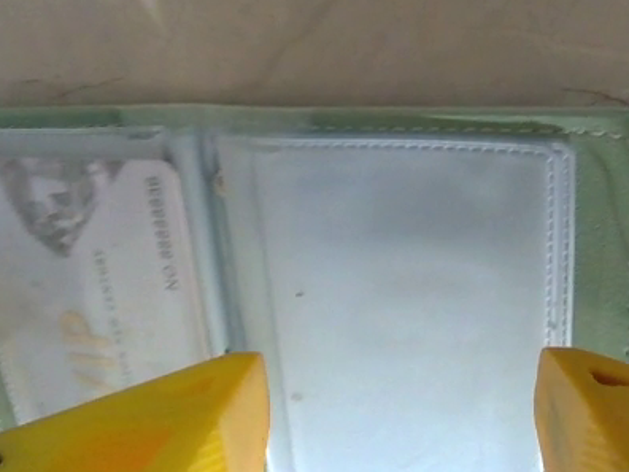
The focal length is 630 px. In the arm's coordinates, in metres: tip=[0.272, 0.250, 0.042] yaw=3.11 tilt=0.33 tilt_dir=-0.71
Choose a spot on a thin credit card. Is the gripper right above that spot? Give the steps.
Thin credit card: at (77, 242)
Spot straight below the gripper: (431, 311)
Offset right in the image ≈ -0.075 m
Offset up in the image ≈ 0.007 m
Image right, in the arm's axes = (cos(yaw), sin(yaw)) = (cos(3.11), sin(3.11)) = (-1.000, 0.032)
Image up, in the arm's axes = (-sin(yaw), cos(yaw)) = (-0.032, -1.000)
Move = offset right * image right + offset up * image up = -0.075 * (-1.000, 0.032) + 0.007 * (-0.032, -1.000) = (0.075, -0.009) m
New position = tip + move = (0.272, 0.250) + (0.075, -0.009) = (0.347, 0.241) m
Length of the move = sqrt(0.075^2 + (-0.009)^2) = 0.076 m
Lined up (within 0.02 m)? 0.076 >= 0.02, so no
